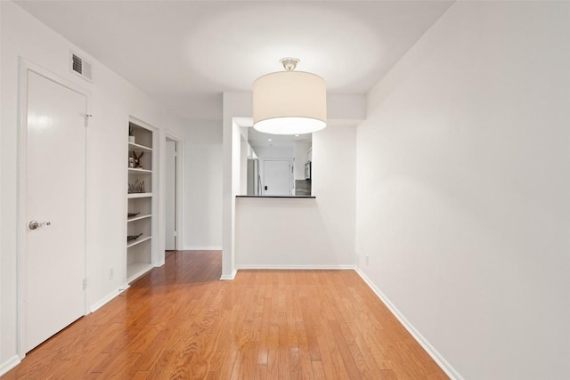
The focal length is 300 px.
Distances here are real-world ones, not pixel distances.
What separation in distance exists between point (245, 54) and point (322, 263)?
118 inches

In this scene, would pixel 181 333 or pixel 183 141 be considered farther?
pixel 183 141

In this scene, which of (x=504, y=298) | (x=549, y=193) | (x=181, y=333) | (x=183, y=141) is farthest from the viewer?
(x=183, y=141)

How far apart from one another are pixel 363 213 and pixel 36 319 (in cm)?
348

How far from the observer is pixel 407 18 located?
2.17m

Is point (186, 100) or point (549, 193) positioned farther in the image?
point (186, 100)

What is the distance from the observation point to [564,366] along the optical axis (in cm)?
117

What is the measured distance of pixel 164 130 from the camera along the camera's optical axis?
15.0 feet

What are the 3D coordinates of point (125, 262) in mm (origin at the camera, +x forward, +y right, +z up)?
(3529, -1892, -864)

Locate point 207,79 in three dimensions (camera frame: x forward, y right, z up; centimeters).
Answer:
(339, -88, 126)

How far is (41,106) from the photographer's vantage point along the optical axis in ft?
7.38

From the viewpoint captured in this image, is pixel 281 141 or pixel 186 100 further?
pixel 281 141

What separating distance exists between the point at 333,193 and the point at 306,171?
2694mm

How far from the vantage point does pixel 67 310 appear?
254cm

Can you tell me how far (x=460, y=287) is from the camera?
1832mm

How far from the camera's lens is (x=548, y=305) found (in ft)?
4.06

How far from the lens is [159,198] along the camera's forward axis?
14.2 feet

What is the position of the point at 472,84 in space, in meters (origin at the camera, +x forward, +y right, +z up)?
(1.74, 1.09, 0.62)

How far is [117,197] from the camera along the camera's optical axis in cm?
333

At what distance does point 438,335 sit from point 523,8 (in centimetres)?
197

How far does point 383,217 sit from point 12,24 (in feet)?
11.4

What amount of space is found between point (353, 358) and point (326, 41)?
96.9 inches

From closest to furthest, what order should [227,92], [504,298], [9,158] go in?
1. [504,298]
2. [9,158]
3. [227,92]
